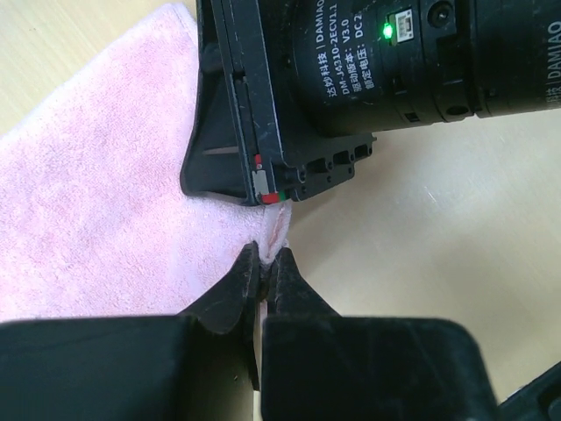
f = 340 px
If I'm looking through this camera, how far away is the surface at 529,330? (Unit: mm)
I'd say 230 millimeters.
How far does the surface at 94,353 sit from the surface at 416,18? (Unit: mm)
approx 98 millimeters
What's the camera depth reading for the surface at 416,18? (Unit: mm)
About 86 millimeters.
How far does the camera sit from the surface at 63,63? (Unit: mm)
214 millimeters, roughly.
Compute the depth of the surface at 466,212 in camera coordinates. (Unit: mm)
Close to 223 millimeters.
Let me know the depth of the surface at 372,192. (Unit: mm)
Roughly 221 millimeters from the viewpoint.
